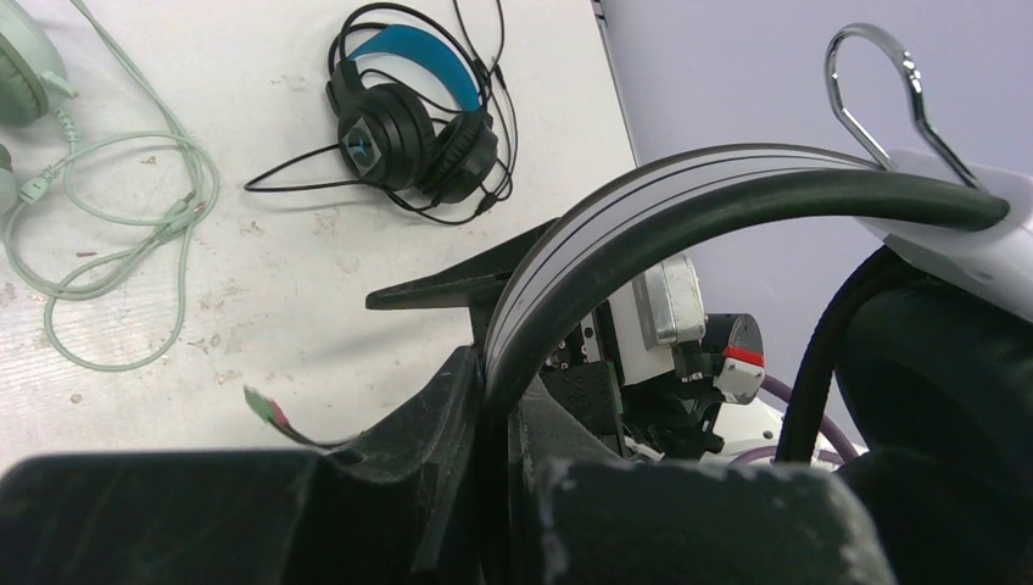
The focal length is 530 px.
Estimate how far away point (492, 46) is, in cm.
69.7
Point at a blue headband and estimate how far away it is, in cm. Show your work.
Pixel: (403, 42)
Edges: (370, 38), (474, 84)
Size in pixels = √((474 - 370)² + (84 - 38)²) = 114 px
True size ≈ 12.4 cm
Distance = focal length × true size / size in pixels = 530 × 12.4 / 114 = 57.6 cm
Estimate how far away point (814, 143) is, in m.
0.70
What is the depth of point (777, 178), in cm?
8.7
